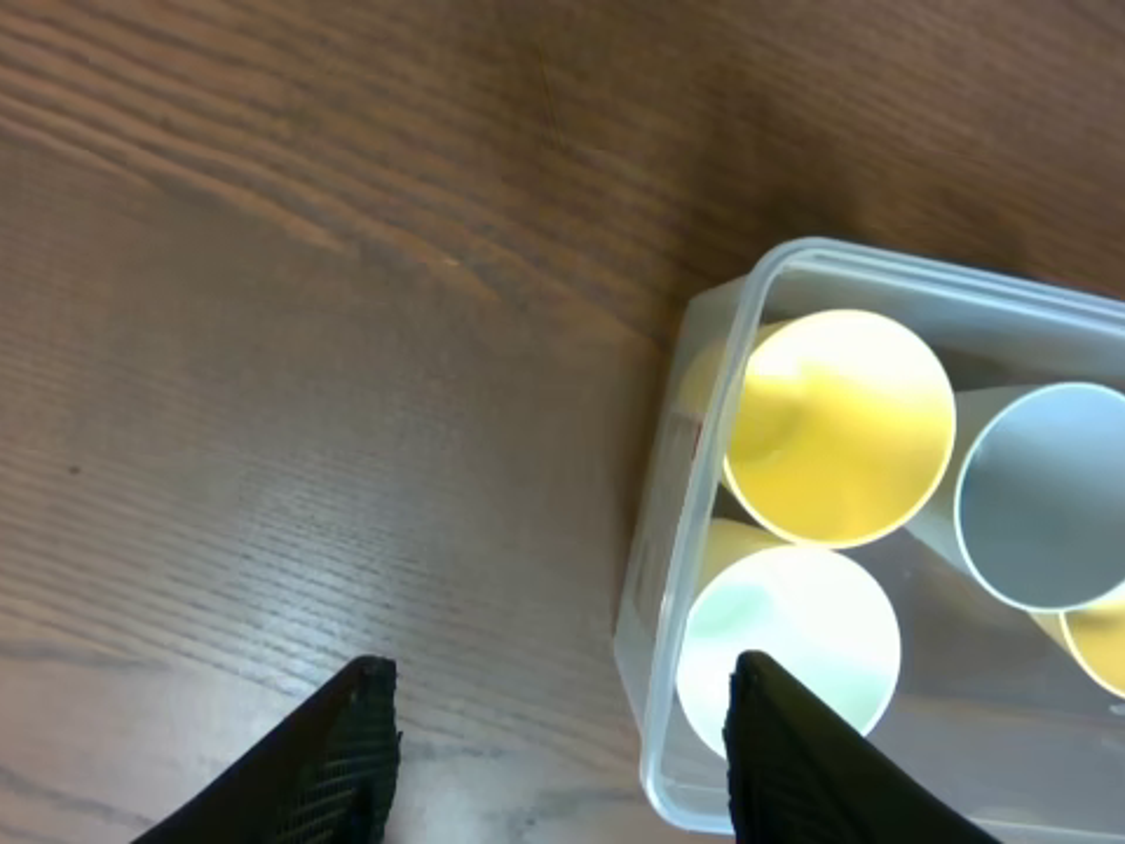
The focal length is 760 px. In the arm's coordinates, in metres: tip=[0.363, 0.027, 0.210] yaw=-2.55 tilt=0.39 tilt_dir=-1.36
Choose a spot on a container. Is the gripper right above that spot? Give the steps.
Container: pixel (1062, 763)
Going straight down, the gripper lands at: (463, 455)
Offset right in the image ~ 0.290 m
Offset up in the image ~ -0.154 m
Image right, in the arm's axes = (cos(yaw), sin(yaw)) = (cos(-2.55), sin(-2.55)) = (-0.830, -0.558)
Image up, in the arm's axes = (-sin(yaw), cos(yaw)) = (0.558, -0.830)
Move = offset right * image right + offset up * image up = 0.290 * (-0.830, -0.558) + (-0.154) * (0.558, -0.830) = (-0.327, -0.034) m
New position = tip + move = (0.363, 0.027) + (-0.327, -0.034) = (0.036, -0.007) m
Length of the move = sqrt((-0.327)**2 + (-0.034)**2) = 0.329 m
Lined up (within 0.02 m)? 0.329 >= 0.02, so no
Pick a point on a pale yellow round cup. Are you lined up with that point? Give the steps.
Pale yellow round cup: pixel (844, 432)
Going straight down, the gripper lands at: (463, 455)
Offset right in the image ~ 0.141 m
Offset up in the image ~ 0.014 m
Image right, in the arm's axes = (cos(yaw), sin(yaw)) = (cos(-2.55), sin(-2.55)) = (-0.830, -0.558)
Image up, in the arm's axes = (-sin(yaw), cos(yaw)) = (0.558, -0.830)
Move = offset right * image right + offset up * image up = 0.141 * (-0.830, -0.558) + 0.014 * (0.558, -0.830) = (-0.109, -0.090) m
New position = tip + move = (0.363, 0.027) + (-0.109, -0.090) = (0.254, -0.063) m
Length of the move = sqrt((-0.109)**2 + (-0.090)**2) = 0.141 m
Lined up (within 0.02 m)? 0.141 >= 0.02, so no
